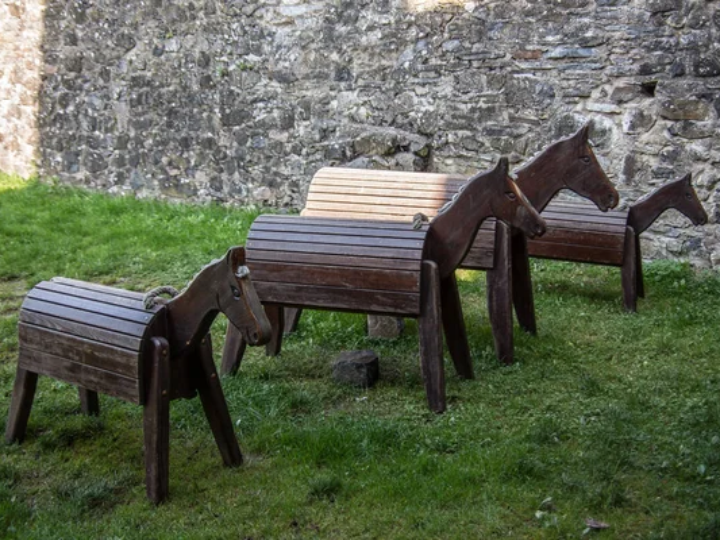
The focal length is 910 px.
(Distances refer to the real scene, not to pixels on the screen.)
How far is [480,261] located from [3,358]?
10.8 feet

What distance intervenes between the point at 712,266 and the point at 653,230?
610mm

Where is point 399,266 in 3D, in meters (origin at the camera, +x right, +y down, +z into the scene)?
(0.22, -0.02, 5.01)

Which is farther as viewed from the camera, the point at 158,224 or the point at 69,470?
the point at 158,224

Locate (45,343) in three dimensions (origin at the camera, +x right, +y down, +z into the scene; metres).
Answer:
(-1.52, 0.36, 4.45)

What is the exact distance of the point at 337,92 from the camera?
978 centimetres

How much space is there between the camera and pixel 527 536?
377cm

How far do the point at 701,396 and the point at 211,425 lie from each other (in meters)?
2.78

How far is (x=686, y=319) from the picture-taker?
263 inches

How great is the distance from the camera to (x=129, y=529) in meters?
3.91

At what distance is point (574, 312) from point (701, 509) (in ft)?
10.5

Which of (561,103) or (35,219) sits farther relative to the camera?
(35,219)

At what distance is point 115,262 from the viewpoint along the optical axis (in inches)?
335

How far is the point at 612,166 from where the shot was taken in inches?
324

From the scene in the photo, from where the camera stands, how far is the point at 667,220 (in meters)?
7.99

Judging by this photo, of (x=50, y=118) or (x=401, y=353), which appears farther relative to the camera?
(x=50, y=118)

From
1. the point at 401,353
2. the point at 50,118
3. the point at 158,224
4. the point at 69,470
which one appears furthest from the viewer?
the point at 50,118

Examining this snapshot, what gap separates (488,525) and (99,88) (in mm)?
9008

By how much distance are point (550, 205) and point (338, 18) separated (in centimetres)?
372

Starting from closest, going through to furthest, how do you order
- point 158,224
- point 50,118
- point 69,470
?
point 69,470
point 158,224
point 50,118

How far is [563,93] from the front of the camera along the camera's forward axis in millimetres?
8339

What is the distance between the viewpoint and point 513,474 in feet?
14.1

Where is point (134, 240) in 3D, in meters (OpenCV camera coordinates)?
(-2.25, -0.29, 9.16)
